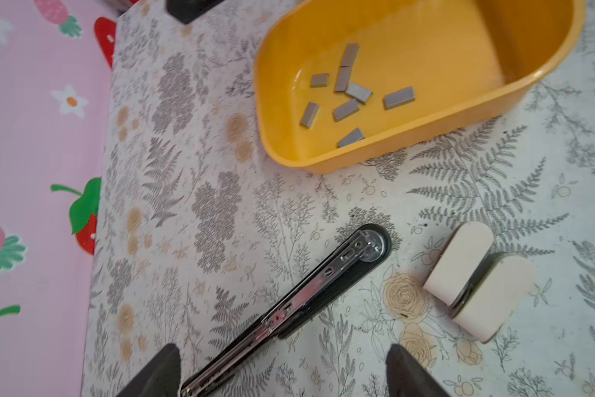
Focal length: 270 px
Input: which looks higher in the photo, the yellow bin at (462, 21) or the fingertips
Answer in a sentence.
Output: The yellow bin at (462, 21) is higher in the photo.
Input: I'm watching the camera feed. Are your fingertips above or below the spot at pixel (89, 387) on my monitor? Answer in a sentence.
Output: The fingertips appear above the spot at pixel (89, 387) in the image.
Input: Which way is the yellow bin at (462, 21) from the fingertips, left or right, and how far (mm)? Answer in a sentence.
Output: Lining my fingers up with the yellow bin at (462, 21) takes a sideways move of 174 mm to the right.
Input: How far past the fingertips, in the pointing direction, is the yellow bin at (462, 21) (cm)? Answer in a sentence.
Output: Along where the gripper points, the separation between its tips and the yellow bin at (462, 21) is 24.2 cm.
